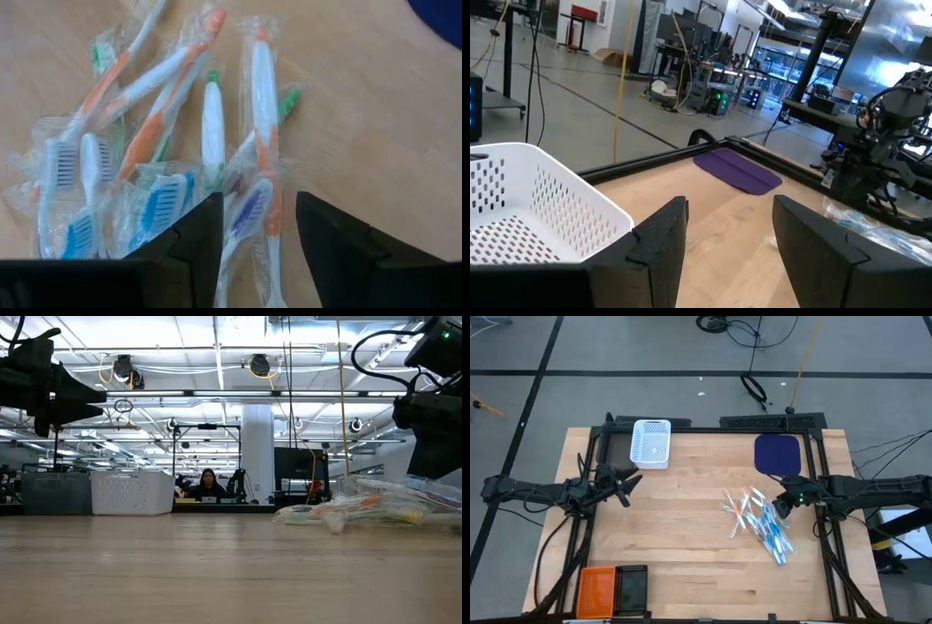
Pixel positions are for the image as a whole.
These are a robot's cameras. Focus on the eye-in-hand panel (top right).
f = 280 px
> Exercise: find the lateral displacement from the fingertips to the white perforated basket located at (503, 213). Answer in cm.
24.3 cm left
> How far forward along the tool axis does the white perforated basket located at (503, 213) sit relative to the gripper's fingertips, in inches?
7.1 in
